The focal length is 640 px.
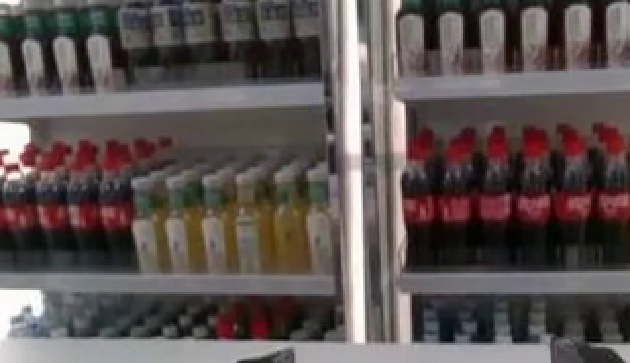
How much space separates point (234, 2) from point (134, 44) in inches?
8.58

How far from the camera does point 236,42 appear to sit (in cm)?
126.5

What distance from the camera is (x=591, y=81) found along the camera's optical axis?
104.3 centimetres

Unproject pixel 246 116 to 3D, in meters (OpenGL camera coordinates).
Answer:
(-0.155, 0.151, -1.572)

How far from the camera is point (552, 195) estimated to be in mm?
1098

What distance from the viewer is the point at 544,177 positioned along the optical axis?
3.587ft

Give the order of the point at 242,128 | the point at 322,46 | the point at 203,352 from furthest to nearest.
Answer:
1. the point at 242,128
2. the point at 322,46
3. the point at 203,352

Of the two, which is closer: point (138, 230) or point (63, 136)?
point (138, 230)

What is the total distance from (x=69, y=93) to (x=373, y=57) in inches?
24.36

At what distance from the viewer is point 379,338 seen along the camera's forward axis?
1125 mm

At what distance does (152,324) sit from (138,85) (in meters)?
0.51

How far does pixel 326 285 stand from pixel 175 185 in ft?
1.17

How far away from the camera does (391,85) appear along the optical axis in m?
1.15

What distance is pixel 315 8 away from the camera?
121.5 centimetres

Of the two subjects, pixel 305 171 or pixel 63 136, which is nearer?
pixel 305 171

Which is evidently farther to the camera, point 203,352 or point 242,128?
point 242,128

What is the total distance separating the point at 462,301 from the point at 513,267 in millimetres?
230

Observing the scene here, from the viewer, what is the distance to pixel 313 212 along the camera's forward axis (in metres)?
1.22

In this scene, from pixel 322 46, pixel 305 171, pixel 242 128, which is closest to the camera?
pixel 322 46

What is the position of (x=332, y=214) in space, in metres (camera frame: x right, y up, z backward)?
(0.033, -0.057, -1.091)

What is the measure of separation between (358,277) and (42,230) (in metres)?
0.69

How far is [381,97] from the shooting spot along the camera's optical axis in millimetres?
1169

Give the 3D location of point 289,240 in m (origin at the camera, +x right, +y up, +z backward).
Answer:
(-0.044, -0.113, -1.243)
